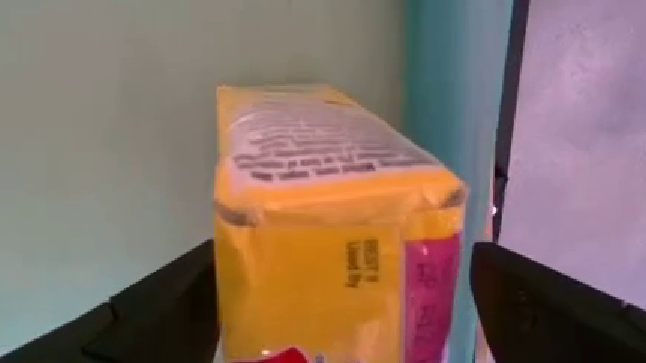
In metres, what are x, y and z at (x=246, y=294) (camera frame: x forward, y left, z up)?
(0.072, 0.011, -0.017)

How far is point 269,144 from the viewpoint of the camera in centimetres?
9.3

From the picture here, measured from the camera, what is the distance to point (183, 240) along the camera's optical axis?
20.0 cm

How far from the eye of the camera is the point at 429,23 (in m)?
0.183

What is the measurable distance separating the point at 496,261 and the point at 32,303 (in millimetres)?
186

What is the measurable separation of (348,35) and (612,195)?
1.294 meters

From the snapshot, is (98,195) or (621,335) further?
(98,195)

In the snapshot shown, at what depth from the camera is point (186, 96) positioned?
184 mm

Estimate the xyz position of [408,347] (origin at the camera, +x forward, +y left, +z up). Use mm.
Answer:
(78, -14, -26)

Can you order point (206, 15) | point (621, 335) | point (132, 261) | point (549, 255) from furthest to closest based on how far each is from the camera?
point (549, 255) > point (132, 261) > point (206, 15) > point (621, 335)

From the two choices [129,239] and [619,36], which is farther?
[619,36]

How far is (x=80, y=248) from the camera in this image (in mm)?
193

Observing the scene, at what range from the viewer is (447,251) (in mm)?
76

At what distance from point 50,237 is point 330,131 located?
14.3 cm

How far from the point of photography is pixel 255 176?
77mm

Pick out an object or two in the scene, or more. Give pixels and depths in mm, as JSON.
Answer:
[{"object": "yellow box", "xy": [333, 266], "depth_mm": 73}]

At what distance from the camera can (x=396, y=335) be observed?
77 mm
